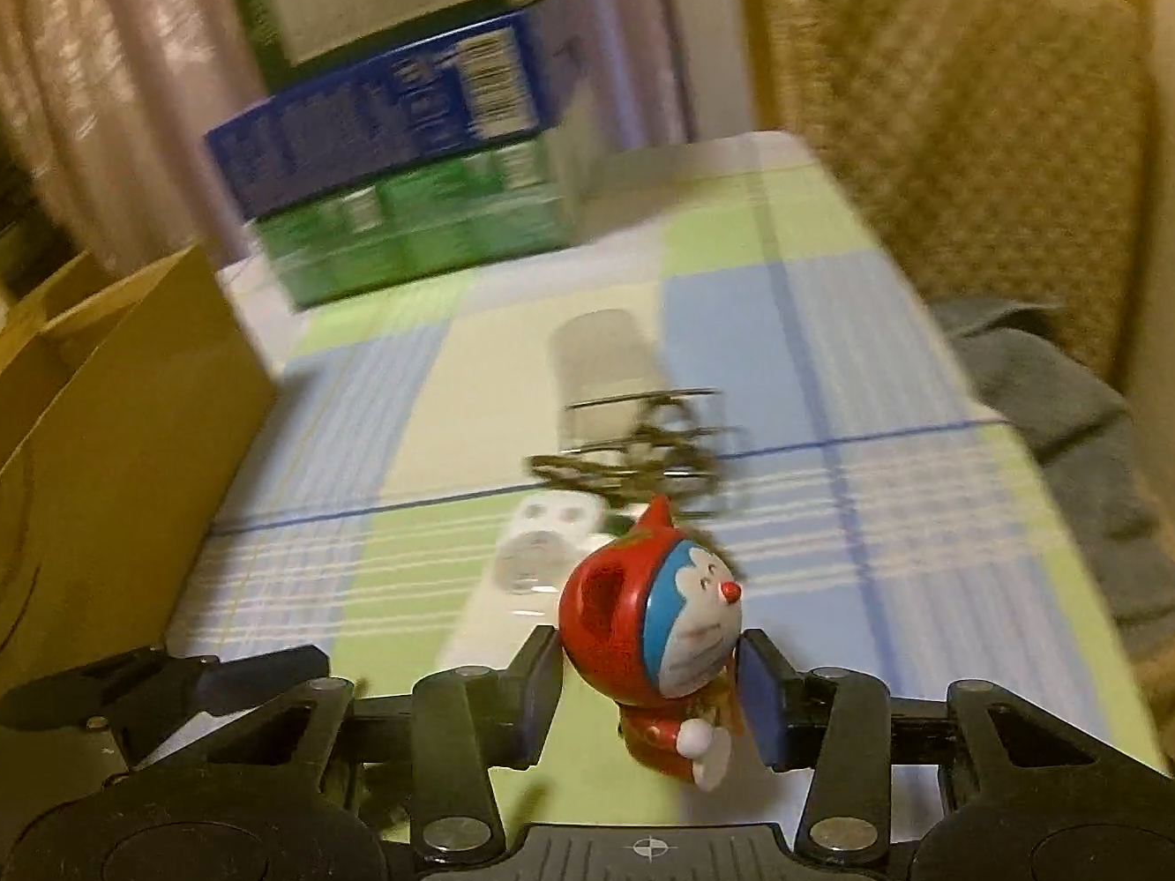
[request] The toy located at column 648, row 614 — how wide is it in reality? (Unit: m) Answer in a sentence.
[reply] A gripper closing on the toy located at column 648, row 614 needs an opening of about 0.033 meters.
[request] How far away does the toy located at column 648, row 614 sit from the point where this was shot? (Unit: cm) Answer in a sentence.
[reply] In camera coordinates, the toy located at column 648, row 614 has a depth of 12.4 centimeters.
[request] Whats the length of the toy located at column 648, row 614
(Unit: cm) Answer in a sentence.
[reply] Based on the photo, the length of the toy located at column 648, row 614 is estimated at 4.8 centimeters.
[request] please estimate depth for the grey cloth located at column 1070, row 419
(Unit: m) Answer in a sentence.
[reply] The distance between the lens and the grey cloth located at column 1070, row 419 is 0.538 meters.
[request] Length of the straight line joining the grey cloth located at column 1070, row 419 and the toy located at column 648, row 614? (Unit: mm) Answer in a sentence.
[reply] The grey cloth located at column 1070, row 419 and the toy located at column 648, row 614 sit about 585 millimeters from each other.
